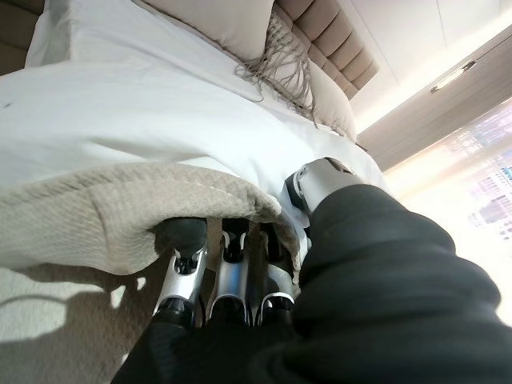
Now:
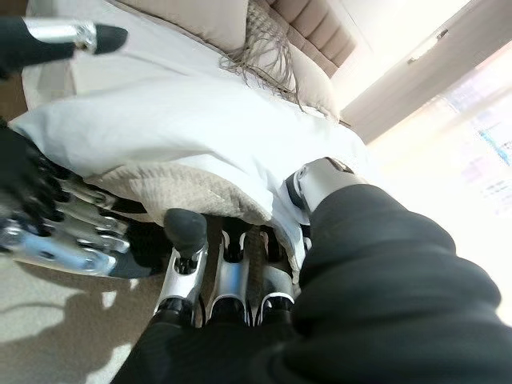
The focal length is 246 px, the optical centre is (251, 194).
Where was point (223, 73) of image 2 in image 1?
[237, 80]
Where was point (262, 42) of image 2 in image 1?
[280, 55]
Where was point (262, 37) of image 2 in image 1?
[282, 49]
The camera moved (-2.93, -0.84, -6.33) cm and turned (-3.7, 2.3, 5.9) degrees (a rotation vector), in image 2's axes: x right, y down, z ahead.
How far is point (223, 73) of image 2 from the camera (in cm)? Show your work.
In image 1: (237, 80)
Lens distortion: small
With the camera's turn undone = (237, 80) rotated by (3.7, -2.3, -5.9) degrees = (214, 62)
Shift in y = 62 - 73 = -11 px
Pixels from centre = 62 - 194 = -132 px
Depth = (focal length · move down - pixels from centre · move ahead) / shift = (246 · (-0.84) - (-132) · (-6.33)) / (-11) = (-206.64 - 835.56) / (-11) = -1042.2 / (-11) = 94.7 cm
